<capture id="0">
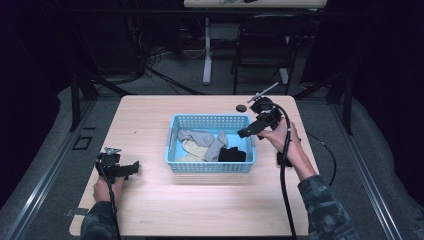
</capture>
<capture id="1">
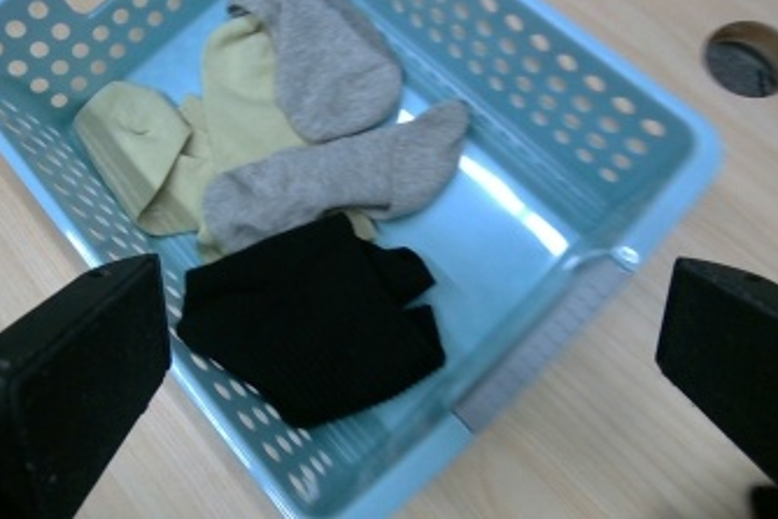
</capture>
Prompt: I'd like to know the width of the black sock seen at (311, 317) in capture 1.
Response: roughly 106 millimeters

